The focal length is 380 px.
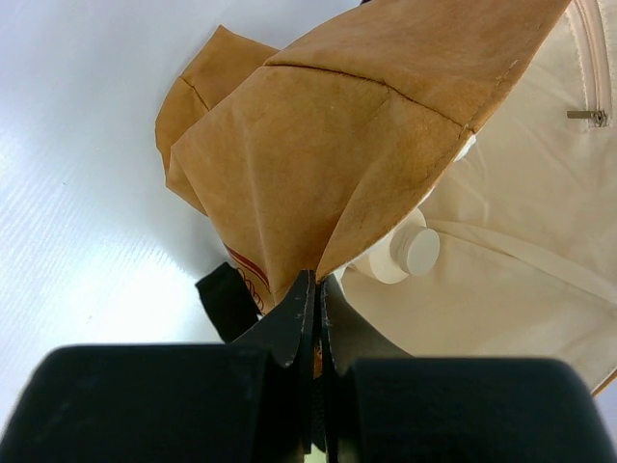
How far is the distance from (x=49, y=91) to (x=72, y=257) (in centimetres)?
12.2

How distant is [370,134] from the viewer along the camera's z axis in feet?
0.461

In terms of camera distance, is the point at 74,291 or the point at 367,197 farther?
the point at 74,291

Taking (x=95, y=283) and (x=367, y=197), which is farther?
(x=95, y=283)

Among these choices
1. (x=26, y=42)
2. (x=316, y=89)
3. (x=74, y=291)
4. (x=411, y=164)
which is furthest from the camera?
(x=74, y=291)

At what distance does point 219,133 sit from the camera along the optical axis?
0.622 feet

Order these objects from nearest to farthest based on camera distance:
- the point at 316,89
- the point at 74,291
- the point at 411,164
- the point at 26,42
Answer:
the point at 411,164 → the point at 316,89 → the point at 26,42 → the point at 74,291

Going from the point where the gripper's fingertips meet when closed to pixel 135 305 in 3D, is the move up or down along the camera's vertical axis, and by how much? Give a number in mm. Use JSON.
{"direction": "down", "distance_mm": 46}

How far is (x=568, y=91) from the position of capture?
247mm

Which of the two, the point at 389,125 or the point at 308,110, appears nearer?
the point at 389,125

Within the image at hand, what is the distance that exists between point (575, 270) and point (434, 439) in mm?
306

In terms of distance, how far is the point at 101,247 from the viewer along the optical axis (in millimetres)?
303

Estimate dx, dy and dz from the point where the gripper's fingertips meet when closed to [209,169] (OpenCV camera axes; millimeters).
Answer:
(-55, -51, 51)

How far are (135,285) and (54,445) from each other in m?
0.323

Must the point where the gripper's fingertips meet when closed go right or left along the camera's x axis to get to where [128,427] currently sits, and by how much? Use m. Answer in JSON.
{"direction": "left", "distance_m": 0.017}

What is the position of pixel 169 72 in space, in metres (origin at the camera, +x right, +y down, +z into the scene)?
(-0.116, -0.128, 0.306)

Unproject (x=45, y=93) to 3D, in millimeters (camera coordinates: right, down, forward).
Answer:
(-185, -95, 261)

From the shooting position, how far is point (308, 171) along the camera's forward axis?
0.516ft

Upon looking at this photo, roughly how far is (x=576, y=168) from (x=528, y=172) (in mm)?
36

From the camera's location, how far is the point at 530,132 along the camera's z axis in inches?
11.19

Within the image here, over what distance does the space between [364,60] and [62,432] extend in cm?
14.0

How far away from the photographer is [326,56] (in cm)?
14.8

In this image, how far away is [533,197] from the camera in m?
0.300

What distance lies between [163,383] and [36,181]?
301mm

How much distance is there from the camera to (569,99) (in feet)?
0.820

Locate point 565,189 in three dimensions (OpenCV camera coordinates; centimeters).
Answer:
(18.8, -3.0, 27.8)

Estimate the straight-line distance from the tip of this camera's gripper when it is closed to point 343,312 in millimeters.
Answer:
44
